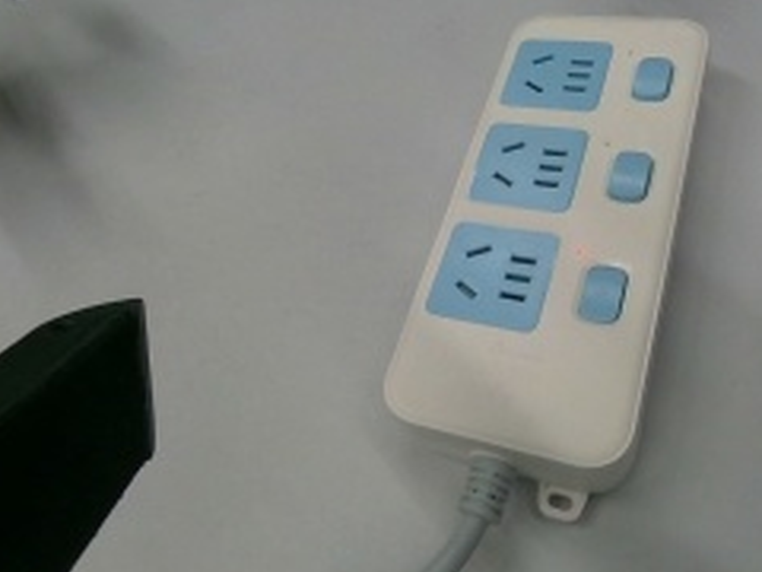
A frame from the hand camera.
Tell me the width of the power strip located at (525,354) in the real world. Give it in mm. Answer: About 70 millimetres.
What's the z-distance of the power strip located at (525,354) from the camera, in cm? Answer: Maybe 19.3 centimetres.
